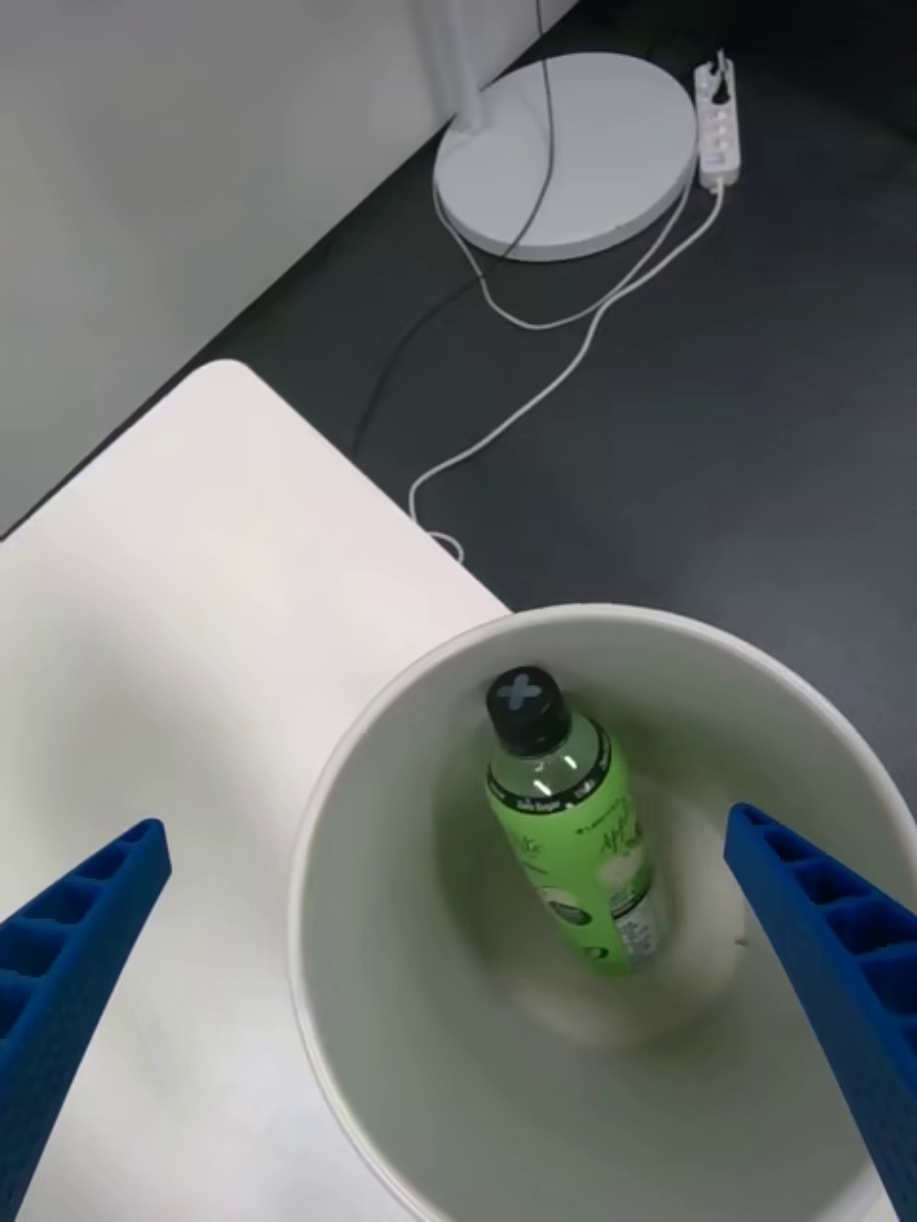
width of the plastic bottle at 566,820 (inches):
2.3
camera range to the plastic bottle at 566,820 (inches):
12.1
